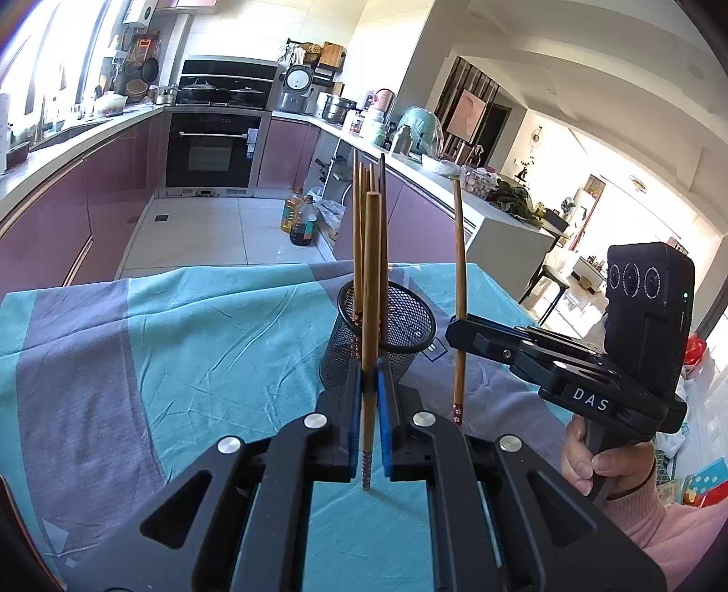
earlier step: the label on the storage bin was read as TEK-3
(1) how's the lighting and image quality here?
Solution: bright and mostly sharp, with blown-out windows and wide-angle distortion
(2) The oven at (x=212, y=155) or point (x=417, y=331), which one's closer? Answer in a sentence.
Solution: Point (x=417, y=331) is closer to the camera.
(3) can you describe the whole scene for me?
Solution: it's a home kitchen with purple cabinets, pale counters and an oven at the back, seen over a table with a blue and grey-purple striped cloth. a black mesh cup stands on the table, and on the right a hand in a pink sleeve holds a black device marked DAS. some bottles sit on the tiled floor behind.
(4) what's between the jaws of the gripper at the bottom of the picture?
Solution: a thin wooden chopstick
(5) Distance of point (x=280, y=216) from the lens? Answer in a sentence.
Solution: The depth is 2.09 metres.
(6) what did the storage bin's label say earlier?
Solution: TEK-3
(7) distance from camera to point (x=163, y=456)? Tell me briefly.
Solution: Approximately 0.15 metres.
